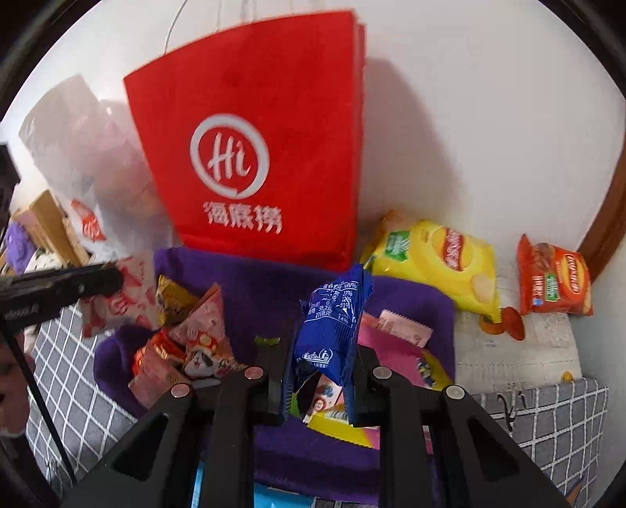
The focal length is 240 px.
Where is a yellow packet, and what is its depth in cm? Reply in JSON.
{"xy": [433, 254], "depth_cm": 25.6}
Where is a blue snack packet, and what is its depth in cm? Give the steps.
Location: (333, 309)
Opposite edges: (305, 313), (358, 327)
Span in pixels = √((358 − 305)² + (327 − 313)²) = 55 px
Real span ≈ 2.2 cm
Distance from the camera = focal length × real span ÷ span in pixels = 240 × 2.2 ÷ 55 = 9.6 cm
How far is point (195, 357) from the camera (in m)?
0.175
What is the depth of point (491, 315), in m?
0.226
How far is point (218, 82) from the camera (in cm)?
13.5
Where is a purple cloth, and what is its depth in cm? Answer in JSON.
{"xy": [298, 459], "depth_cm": 15.1}
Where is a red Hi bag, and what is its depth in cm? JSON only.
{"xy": [249, 117], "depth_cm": 15.7}
